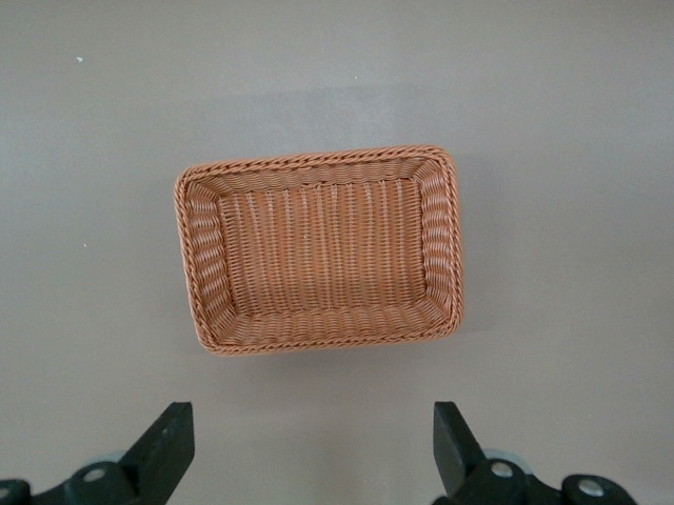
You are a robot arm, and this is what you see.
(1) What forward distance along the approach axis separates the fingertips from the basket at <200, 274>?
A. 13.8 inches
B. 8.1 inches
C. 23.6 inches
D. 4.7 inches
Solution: A
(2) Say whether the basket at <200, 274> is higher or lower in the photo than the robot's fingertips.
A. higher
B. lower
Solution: A
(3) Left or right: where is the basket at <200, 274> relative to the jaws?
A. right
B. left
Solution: B
